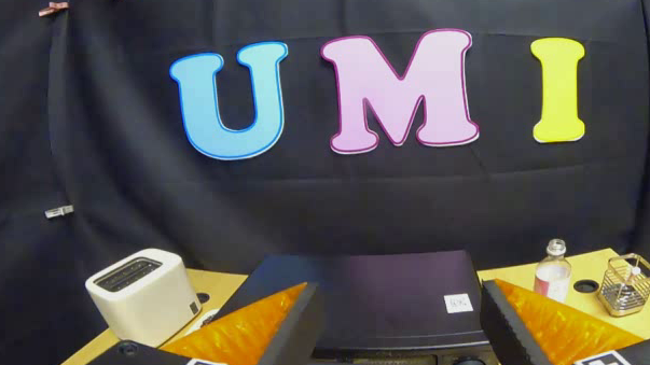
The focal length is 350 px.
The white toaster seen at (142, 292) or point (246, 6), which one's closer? The white toaster seen at (142, 292) sits closer.
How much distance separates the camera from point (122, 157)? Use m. The camera is 0.908 metres from point (122, 157).
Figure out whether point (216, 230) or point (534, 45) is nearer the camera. Point (534, 45) is nearer.
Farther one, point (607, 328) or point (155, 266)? Point (155, 266) is further away.
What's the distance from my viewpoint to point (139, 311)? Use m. It's about 0.549 metres away.
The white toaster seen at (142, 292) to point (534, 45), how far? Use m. Estimated: 1.082 metres.
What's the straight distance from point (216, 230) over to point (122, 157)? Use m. About 0.367 metres apart.
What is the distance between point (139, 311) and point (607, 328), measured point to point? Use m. About 0.681 metres.
